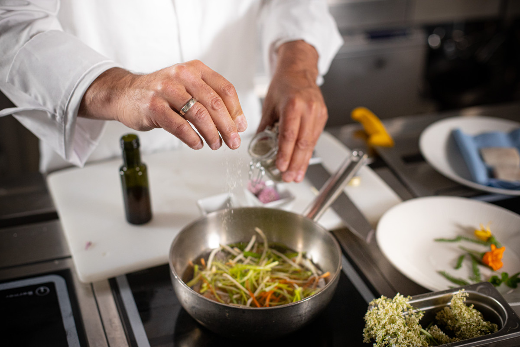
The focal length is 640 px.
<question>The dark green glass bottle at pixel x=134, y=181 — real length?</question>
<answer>12.9 centimeters.</answer>
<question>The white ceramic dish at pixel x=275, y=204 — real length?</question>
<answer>7.4 centimeters.</answer>
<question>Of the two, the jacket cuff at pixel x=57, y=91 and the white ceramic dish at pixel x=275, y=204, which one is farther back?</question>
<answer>The white ceramic dish.</answer>
